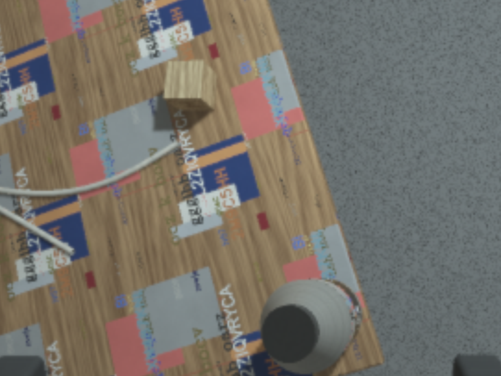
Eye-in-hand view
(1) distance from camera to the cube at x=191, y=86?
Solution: 451 millimetres
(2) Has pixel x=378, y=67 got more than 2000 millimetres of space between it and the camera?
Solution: no
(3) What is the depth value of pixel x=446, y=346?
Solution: 1078 millimetres
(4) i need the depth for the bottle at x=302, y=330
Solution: 279 millimetres
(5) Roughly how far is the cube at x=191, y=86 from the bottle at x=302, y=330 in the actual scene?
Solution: 249 millimetres
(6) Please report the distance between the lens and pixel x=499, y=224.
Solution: 1084 millimetres
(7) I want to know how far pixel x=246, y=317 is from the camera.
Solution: 439 millimetres
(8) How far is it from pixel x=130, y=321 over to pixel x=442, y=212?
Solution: 846 millimetres
